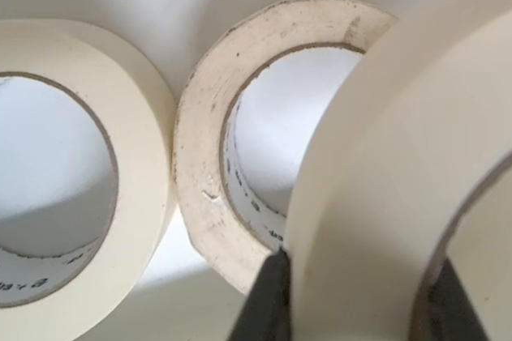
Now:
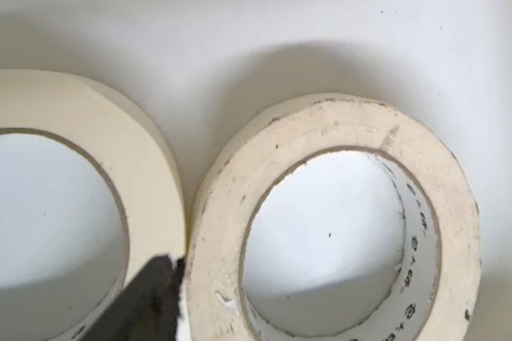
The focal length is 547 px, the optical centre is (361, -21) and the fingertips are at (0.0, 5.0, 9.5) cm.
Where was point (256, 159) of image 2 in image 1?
[219, 69]
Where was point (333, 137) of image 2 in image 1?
[292, 37]
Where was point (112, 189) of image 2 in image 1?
[92, 115]
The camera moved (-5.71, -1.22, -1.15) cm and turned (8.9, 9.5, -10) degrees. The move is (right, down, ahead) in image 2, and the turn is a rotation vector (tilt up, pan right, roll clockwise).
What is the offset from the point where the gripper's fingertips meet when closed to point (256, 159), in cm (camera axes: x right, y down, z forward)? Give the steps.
In image 1: (219, 69)
Lens distortion: small
With the camera's turn undone = (219, 69) rotated by (-8.9, -9.5, 10) degrees = (87, 130)
Disparity in x = 87 - 256 = -169 px
Pixels from centre = 87 - 361 = -274 px
Depth = (focal length × move right - pixels from centre × move ahead) / disparity = (547 × (-5.71) - (-274) × (-1.15)) / (-169) = (-3123.37 - 315.1) / (-169) = -3438.47 / (-169) = 20.3 cm
Right of the camera ≈ -3.9 cm
Down from the camera ≈ 6.3 cm
From the fingertips = (right, down, depth) - fingertips = (-3.9, 6.3, 20.3) - (0.0, 5.0, 9.5) = (-3.9, 1.3, 10.8) cm
Between the fingers? no
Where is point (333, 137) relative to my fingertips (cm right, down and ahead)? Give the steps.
In image 1: (292, 37)
Lens distortion: small
With the camera's turn undone = (292, 37) rotated by (-8.9, -9.5, 10) degrees = (176, 107)
Disparity in x = 176 - 333 = -157 px
Pixels from centre = 176 - 361 = -185 px
Depth = (focal length × move right - pixels from centre × move ahead) / disparity = (547 × (-5.71) - (-185) × (-1.15)) / (-157) = (-3123.37 - 212.75) / (-157) = -3336.12 / (-157) = 21.2 cm
Right of the camera ≈ -1.1 cm
Down from the camera ≈ 5.7 cm
From the fingertips = (right, down, depth) - fingertips = (-1.1, 5.7, 21.2) - (0.0, 5.0, 9.5) = (-1.1, 0.7, 11.7) cm
Between the fingers? no
